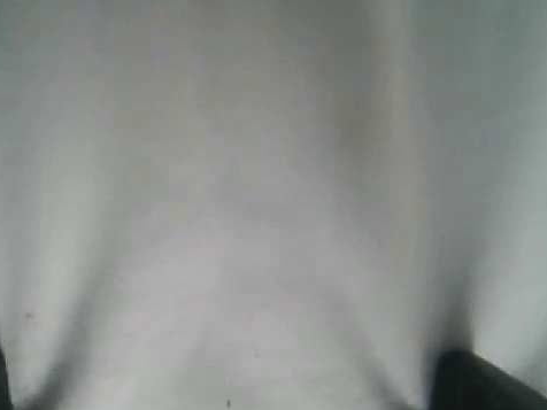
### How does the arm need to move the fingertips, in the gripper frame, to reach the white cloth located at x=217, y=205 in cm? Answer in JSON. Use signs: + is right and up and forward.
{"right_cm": 0.0, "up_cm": 4.0, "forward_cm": 0.0}

